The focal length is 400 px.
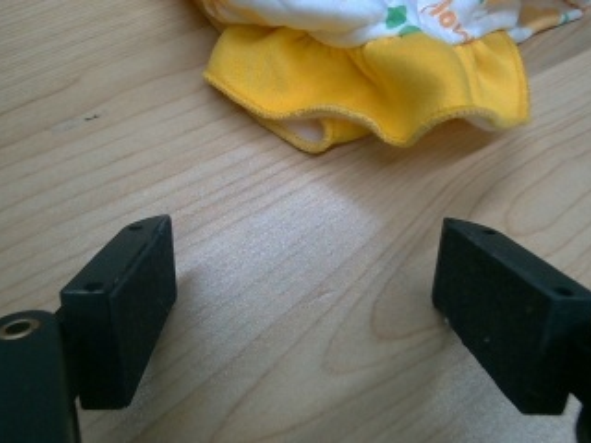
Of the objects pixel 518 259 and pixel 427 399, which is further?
pixel 427 399

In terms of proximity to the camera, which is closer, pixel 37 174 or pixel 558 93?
pixel 37 174

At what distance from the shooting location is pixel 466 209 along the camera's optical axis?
12.1cm

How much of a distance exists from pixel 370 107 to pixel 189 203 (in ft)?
0.197

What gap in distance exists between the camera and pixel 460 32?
0.130 m

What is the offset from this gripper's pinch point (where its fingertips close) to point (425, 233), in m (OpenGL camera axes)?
(0.036, 0.004, -0.003)

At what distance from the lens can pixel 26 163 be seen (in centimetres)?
12.0

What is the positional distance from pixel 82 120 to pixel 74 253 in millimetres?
50

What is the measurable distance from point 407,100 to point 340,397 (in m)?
0.078

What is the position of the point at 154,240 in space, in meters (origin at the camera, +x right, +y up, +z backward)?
(-0.028, -0.004, -0.078)

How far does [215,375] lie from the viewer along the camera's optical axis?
0.310 ft

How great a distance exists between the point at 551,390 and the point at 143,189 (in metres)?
0.107

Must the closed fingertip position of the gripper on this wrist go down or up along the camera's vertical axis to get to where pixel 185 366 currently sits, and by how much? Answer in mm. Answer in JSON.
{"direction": "down", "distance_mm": 27}

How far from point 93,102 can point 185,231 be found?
63 mm

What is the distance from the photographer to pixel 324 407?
0.093 meters

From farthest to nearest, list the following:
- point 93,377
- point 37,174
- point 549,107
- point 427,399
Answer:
point 549,107 → point 37,174 → point 427,399 → point 93,377

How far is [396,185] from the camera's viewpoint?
124 mm

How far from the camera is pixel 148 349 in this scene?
74mm

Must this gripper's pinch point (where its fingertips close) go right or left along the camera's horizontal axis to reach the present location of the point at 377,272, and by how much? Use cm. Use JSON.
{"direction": "right", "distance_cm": 2.1}

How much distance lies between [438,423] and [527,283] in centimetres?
4.5

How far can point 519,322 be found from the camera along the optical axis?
0.229ft

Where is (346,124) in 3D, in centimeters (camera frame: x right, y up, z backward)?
(1.5, 2.9, -12.1)

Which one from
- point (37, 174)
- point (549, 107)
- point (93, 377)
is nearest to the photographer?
point (93, 377)

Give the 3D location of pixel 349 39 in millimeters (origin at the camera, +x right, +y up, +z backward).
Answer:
(16, 54, -120)

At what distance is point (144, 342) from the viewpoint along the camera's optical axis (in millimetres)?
72

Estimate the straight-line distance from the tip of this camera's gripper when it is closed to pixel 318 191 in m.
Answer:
0.019

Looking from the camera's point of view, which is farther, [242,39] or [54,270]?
[242,39]
